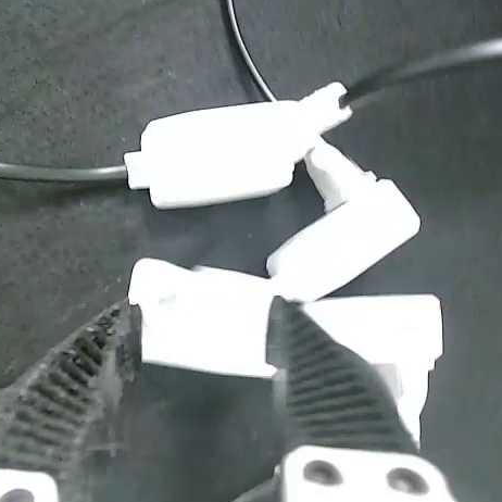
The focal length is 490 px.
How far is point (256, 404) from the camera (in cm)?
18.7
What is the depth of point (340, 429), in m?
0.09
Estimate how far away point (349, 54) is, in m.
0.21
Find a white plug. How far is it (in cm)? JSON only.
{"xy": [206, 157], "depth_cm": 16.8}
